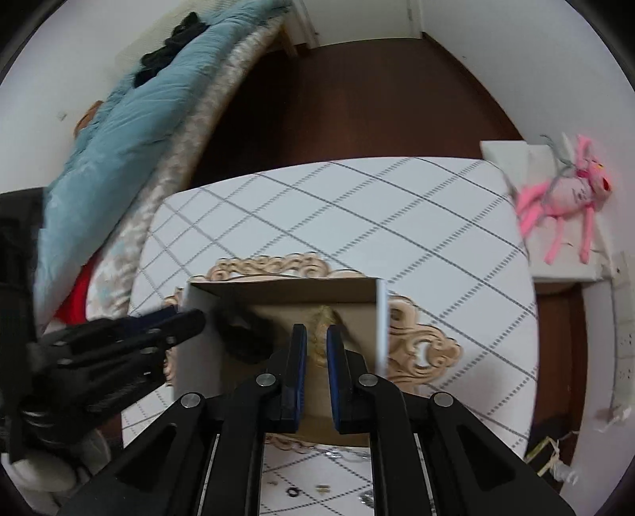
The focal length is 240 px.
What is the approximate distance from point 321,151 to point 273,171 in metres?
0.688

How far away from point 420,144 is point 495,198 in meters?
0.735

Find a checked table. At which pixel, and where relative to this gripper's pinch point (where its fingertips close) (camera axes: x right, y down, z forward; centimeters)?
[397, 222], offset (8.6, -8.7, 11.9)

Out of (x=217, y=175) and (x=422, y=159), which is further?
(x=217, y=175)

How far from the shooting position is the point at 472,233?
0.724ft

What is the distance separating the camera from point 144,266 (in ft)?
1.112

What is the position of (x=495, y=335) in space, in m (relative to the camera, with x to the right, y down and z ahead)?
(0.172, 0.063, 0.182)

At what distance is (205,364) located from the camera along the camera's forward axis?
0.218 metres

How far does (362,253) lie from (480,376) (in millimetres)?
174

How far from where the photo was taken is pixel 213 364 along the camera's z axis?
22.9cm

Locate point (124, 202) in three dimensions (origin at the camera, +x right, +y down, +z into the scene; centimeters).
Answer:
(-38.1, -13.5, 36.3)

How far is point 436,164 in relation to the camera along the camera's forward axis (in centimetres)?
25.8

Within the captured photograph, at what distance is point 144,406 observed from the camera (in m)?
0.256

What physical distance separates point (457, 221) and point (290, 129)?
1026mm

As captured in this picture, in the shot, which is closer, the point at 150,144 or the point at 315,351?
the point at 315,351

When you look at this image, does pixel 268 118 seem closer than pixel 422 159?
No

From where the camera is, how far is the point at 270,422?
0.062 meters

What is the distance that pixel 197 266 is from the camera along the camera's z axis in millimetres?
303
